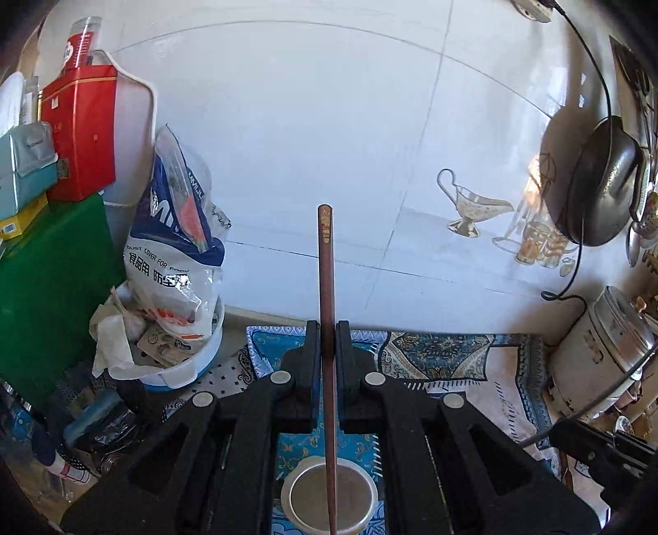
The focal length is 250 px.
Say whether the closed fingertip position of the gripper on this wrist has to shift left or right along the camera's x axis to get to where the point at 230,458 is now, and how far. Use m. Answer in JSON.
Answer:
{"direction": "left", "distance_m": 0.023}

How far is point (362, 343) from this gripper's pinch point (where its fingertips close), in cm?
30.2

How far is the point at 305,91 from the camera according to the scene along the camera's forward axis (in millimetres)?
226

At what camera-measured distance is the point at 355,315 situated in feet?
1.324

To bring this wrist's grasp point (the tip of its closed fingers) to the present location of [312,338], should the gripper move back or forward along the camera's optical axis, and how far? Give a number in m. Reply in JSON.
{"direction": "back", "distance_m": 0.027}

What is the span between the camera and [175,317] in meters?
0.253

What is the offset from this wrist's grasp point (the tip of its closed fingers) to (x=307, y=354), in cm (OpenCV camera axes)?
(-0.8, -0.1, -3.9)

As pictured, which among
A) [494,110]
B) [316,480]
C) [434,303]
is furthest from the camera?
[434,303]

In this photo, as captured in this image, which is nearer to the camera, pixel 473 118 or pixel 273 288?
pixel 473 118

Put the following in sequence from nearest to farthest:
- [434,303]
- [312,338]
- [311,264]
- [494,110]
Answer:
1. [312,338]
2. [494,110]
3. [311,264]
4. [434,303]

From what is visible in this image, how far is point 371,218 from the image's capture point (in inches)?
12.19

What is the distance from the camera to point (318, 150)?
0.870ft

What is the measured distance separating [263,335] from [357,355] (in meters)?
0.347

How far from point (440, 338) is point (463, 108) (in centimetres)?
36.8

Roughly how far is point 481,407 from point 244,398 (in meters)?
0.476

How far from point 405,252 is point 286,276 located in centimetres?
17.2

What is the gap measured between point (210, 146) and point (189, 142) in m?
0.032

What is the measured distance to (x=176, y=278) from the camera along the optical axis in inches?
9.11

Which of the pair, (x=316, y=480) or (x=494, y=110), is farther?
(x=494, y=110)

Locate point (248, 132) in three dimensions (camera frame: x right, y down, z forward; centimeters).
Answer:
(-9.4, -15.3, 25.3)

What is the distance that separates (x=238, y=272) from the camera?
364mm

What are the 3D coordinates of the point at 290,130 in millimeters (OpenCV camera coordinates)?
(-43, -150, 252)

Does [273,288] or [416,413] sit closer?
[416,413]

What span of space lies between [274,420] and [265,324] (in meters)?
0.357

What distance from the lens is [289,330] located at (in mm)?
383

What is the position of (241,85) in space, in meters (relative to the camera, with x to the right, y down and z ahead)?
(-0.100, -0.203, 0.219)

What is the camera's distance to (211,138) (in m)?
0.254
